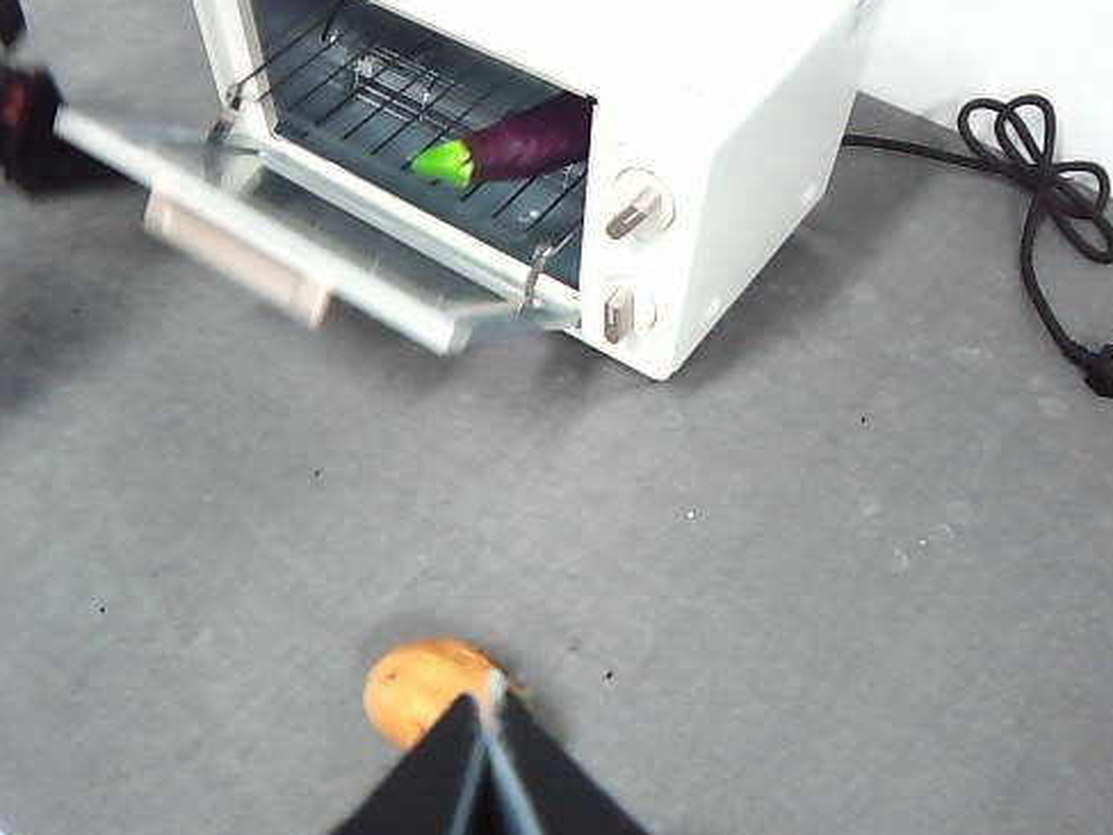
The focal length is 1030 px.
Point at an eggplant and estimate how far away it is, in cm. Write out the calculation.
Pixel: (518, 142)
Edge pixels: (495, 123), (514, 179)
Size in pixels = sqrt((514 - 495)^2 + (179 - 123)^2) = 59 px
True size ≈ 3.2 cm
Depth = focal length * true size / size in pixels = 1030 * 3.2 / 59 = 55.9 cm
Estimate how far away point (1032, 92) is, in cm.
72.1
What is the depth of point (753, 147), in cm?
52.2
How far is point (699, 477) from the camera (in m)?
0.621
